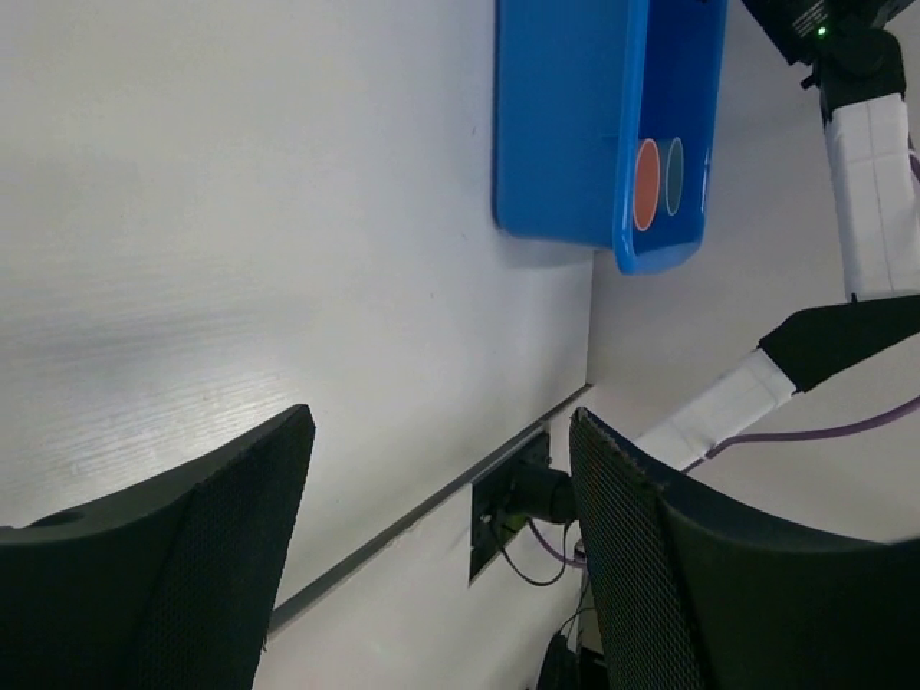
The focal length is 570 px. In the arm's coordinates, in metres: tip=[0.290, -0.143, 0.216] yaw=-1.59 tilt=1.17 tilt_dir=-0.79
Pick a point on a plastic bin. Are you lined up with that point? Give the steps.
Plastic bin: at (598, 78)
Going straight down, the gripper lands at: (68, 346)
Offset right in the picture ≈ 0.359 m
Offset up in the picture ≈ 0.188 m
Picture right, in the arm's axes = (cos(yaw), sin(yaw)) = (cos(-1.59), sin(-1.59)) = (-0.019, -1.000)
Picture up, in the arm's axes = (-sin(yaw), cos(yaw)) = (1.000, -0.019)
Move = offset right · picture right + offset up · picture up = 0.359 · (-0.019, -1.000) + 0.188 · (1.000, -0.019) = (0.181, -0.363) m
Goal = tip + move = (0.290, -0.143) + (0.181, -0.363) = (0.471, -0.506) m
Distance to move = √(0.181² + (-0.363)²) = 0.406 m
Lined up (within 0.02 m)? 0.406 ≥ 0.02, so no
